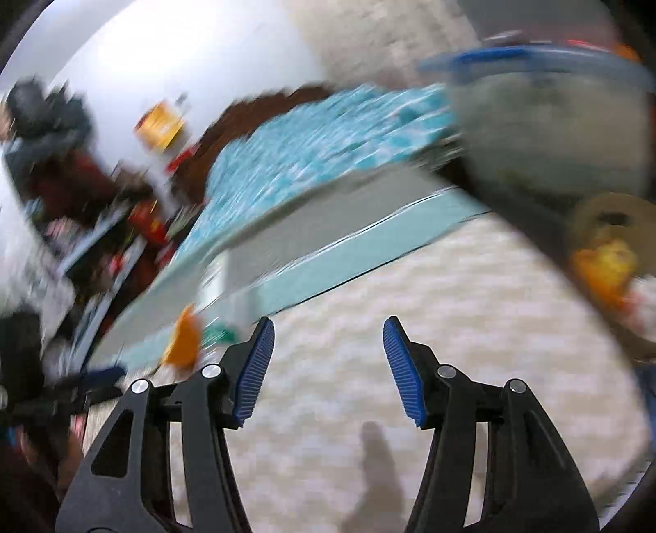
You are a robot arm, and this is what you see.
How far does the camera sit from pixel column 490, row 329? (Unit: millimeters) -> It's roughly 145 mm from the lens.
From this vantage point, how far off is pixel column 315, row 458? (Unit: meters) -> It's roughly 0.133 m from the lens.
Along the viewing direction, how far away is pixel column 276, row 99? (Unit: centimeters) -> That's 195.0 cm.
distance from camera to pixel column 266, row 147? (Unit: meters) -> It's about 1.767 m away.
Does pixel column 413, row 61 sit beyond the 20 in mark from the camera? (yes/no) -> yes
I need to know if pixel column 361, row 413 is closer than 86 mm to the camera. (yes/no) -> no
